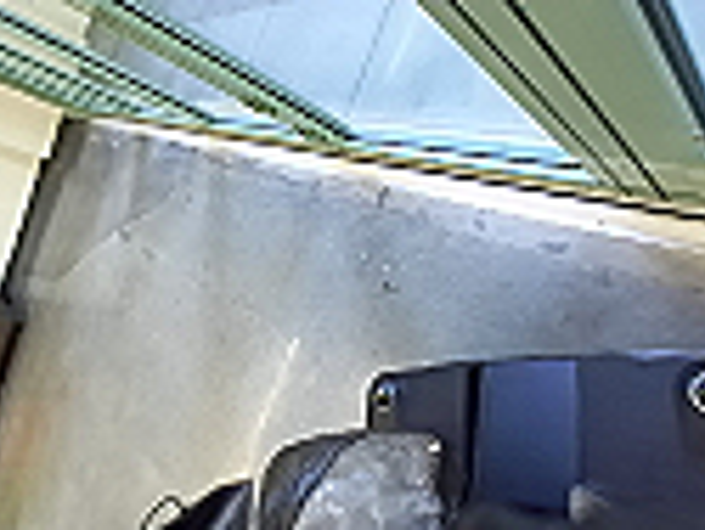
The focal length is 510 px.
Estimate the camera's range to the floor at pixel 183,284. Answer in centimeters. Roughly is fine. about 216 centimeters
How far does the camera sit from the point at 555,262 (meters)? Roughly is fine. about 1.09 meters
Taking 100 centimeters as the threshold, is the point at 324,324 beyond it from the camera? yes
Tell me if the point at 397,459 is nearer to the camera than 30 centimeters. no
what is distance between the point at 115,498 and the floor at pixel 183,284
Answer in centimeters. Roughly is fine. about 93 centimeters
